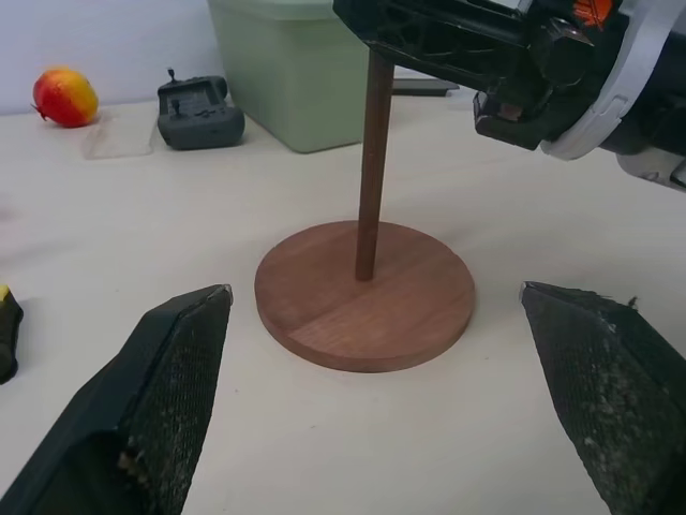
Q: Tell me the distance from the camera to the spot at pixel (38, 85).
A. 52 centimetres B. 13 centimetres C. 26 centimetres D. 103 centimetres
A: A
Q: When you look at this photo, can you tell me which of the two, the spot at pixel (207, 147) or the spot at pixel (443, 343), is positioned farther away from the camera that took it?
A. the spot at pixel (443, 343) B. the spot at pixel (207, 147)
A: B
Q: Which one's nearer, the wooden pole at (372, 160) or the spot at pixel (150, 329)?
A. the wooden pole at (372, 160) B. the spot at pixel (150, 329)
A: B
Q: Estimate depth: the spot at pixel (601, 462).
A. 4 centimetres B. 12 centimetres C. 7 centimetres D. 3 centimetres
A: C
